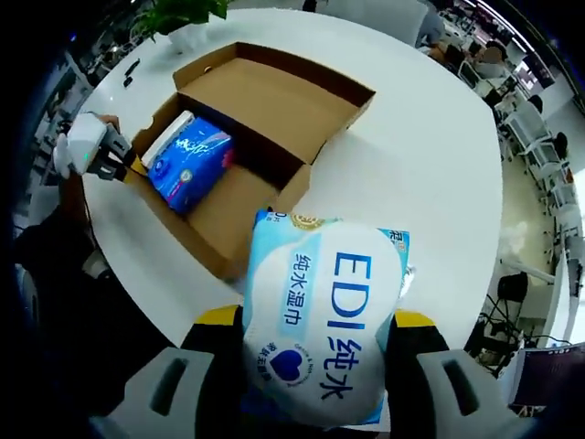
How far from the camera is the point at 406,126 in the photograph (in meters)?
0.334

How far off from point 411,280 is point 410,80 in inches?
20.91

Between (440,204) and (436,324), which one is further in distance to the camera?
(440,204)

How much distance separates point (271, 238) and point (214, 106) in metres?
0.246

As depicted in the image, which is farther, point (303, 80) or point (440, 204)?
point (440, 204)

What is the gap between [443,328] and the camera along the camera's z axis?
256mm

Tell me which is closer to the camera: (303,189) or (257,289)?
(257,289)

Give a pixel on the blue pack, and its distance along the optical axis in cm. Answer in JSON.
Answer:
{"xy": [190, 157], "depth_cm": 22.9}

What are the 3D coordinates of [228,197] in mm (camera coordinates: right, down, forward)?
(-120, -43, 283)

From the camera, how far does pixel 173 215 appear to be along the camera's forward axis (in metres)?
0.228

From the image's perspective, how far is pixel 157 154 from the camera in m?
0.227

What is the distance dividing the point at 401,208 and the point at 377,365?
0.276 m

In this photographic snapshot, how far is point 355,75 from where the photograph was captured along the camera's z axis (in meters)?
0.360

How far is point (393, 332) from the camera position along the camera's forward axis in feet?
0.243

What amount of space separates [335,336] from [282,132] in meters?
0.217

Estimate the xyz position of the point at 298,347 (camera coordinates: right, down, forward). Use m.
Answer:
(-0.003, 0.054, 0.072)

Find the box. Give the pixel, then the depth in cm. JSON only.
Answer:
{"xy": [274, 101], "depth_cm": 23.2}

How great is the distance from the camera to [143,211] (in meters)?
0.271

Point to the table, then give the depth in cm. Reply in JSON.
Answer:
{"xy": [420, 165], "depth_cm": 31.6}

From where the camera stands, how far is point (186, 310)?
245mm

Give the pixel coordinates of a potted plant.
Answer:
(183, 14)
